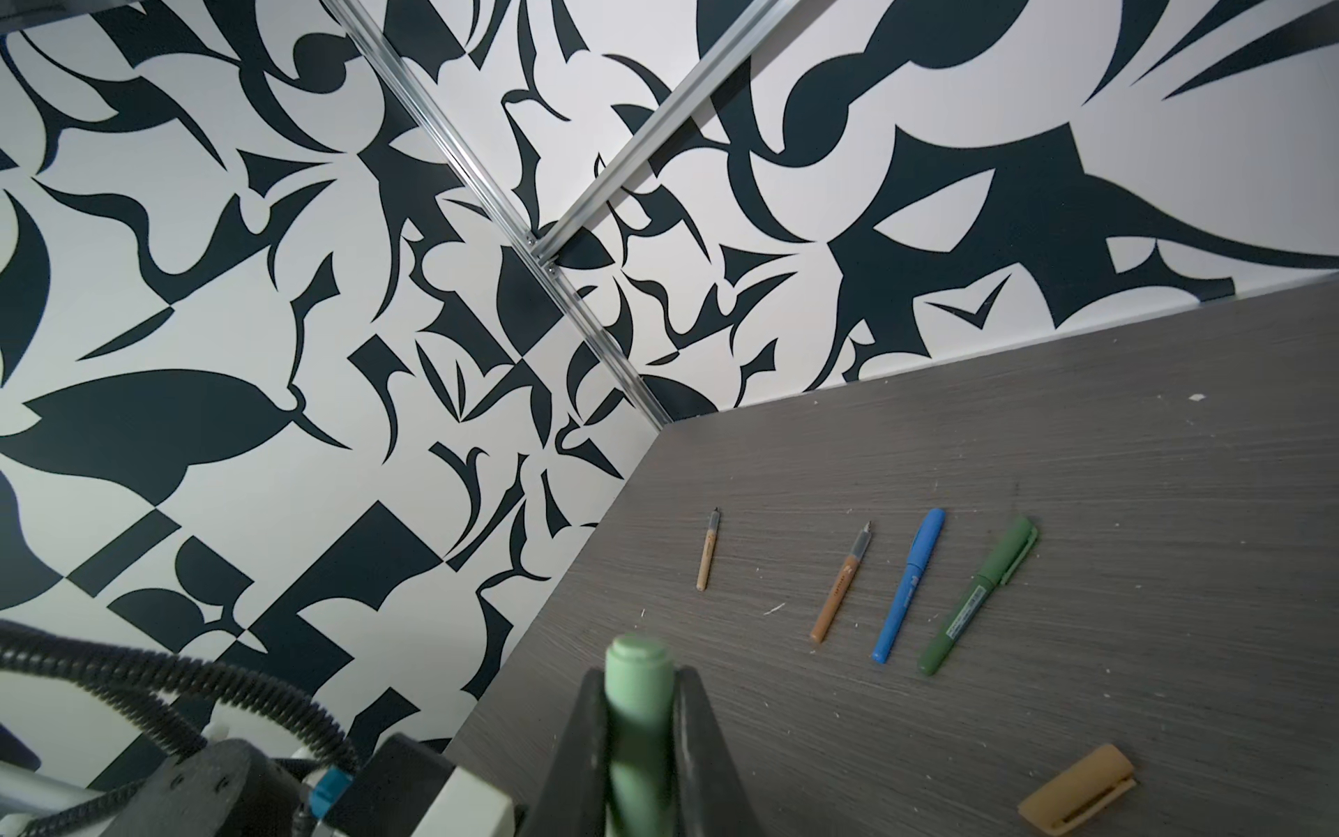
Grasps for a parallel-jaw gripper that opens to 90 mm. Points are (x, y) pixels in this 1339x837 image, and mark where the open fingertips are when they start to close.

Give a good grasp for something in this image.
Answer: [[957, 587], [1003, 609]]

